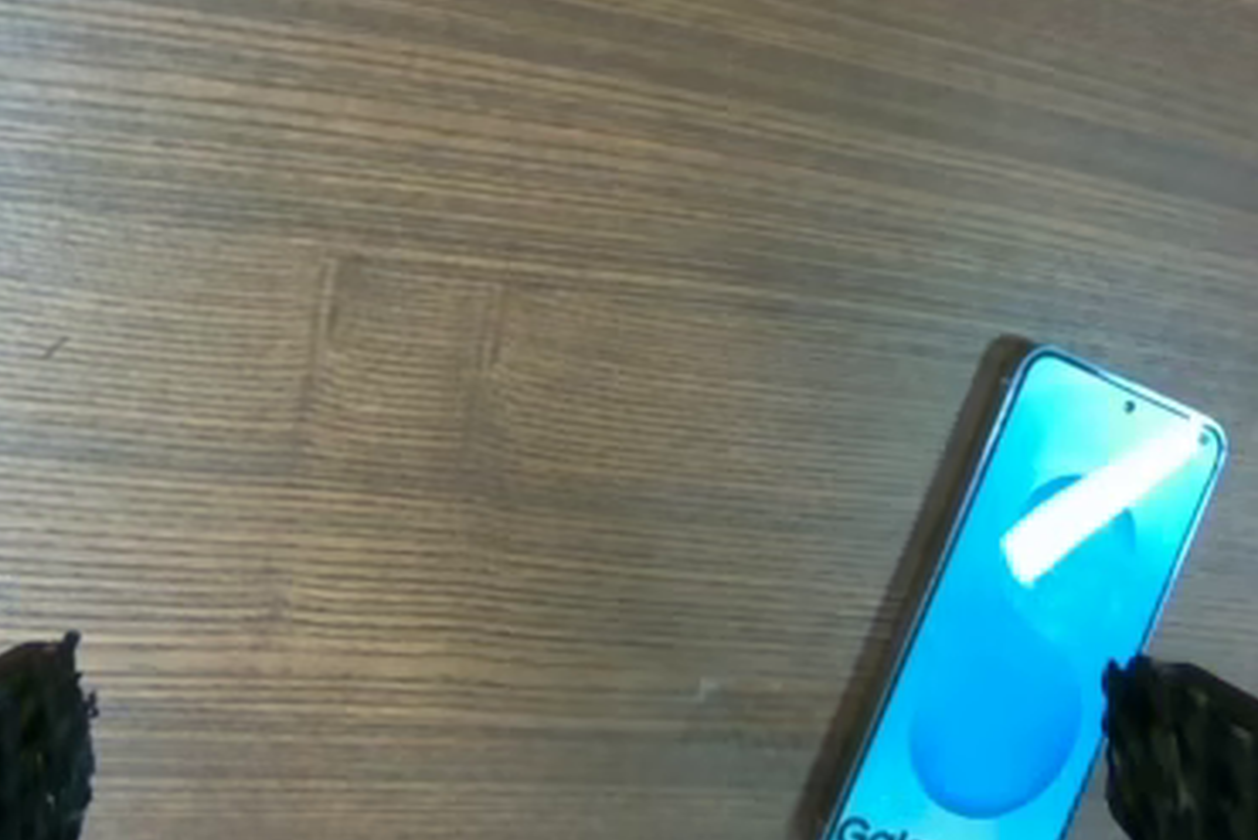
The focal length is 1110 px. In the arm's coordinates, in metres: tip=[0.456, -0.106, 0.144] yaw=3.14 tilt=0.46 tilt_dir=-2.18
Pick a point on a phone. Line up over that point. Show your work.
Phone: at (1082, 484)
Going straight down, the gripper lands at: (424, 417)
Gap right in the picture ≈ 0.168 m
Gap up in the picture ≈ -0.024 m
Picture right, in the arm's axes = (cos(yaw), sin(yaw)) = (cos(3.14), sin(3.14)) = (-1.000, 0.002)
Picture up, in the arm's axes = (-sin(yaw), cos(yaw)) = (-0.002, -1.000)
Move = gap right × picture right + gap up × picture up = 0.168 × (-1.000, 0.002) + (-0.024) × (-0.002, -1.000) = (-0.168, 0.024) m
Target = tip + move = (0.456, -0.106) + (-0.168, 0.024) = (0.288, -0.082) m
Distance to move = √((-0.168)² + 0.024²) = 0.170 m
Lined up already (within 0.02 m)? 0.170 ≥ 0.02, so no
